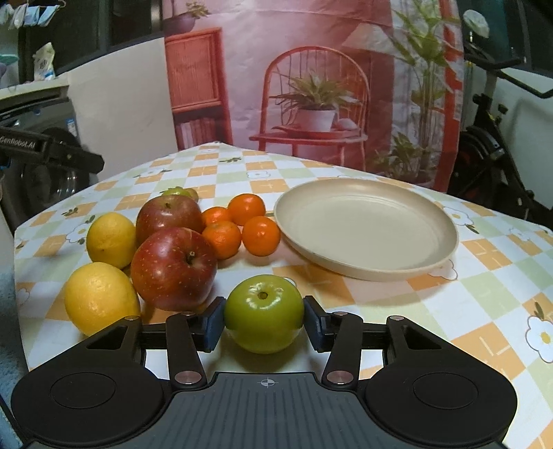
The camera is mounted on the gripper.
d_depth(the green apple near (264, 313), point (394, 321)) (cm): 3.4
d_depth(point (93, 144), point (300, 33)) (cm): 40.9
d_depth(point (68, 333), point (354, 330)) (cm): 7.8
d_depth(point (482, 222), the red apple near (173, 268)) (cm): 11.6
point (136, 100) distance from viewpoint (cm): 101.4
